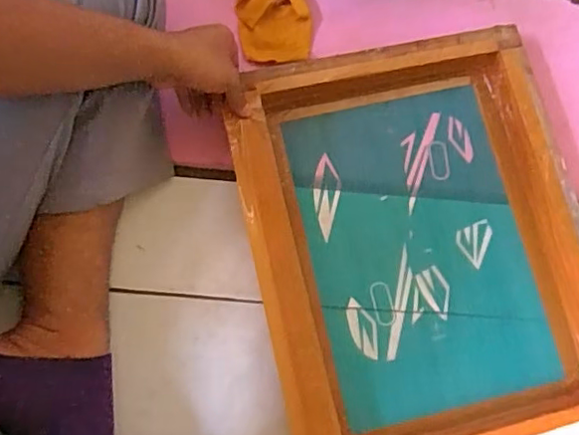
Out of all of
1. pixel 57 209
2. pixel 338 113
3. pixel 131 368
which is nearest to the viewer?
pixel 57 209

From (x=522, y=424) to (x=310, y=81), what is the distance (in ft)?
1.38

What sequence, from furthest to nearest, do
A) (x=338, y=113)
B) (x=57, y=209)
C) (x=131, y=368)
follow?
(x=338, y=113) > (x=131, y=368) > (x=57, y=209)

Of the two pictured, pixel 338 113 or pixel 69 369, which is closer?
pixel 69 369

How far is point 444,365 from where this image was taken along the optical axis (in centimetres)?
66.1

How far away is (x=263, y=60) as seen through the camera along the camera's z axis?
683 millimetres

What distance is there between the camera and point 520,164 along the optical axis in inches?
26.83

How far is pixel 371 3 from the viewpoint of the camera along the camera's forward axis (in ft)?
2.31

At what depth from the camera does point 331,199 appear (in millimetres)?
683

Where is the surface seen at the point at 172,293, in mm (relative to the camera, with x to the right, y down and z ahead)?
(-129, 80, 640)

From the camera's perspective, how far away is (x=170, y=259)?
2.121 ft

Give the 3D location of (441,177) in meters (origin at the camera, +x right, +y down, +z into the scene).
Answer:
(0.180, -0.050, 0.698)

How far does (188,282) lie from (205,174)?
0.407ft

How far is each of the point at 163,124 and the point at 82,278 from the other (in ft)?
0.61

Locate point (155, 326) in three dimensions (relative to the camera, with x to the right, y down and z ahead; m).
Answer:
(-0.145, 0.115, 0.631)

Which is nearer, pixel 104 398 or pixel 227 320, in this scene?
pixel 104 398

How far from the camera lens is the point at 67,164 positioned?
1.775 ft

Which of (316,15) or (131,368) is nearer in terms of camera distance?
(131,368)

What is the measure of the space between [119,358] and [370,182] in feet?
1.12

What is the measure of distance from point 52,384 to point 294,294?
0.26 m

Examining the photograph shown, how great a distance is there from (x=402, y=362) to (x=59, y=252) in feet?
1.24

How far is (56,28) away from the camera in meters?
0.44

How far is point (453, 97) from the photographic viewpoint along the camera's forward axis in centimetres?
70.7
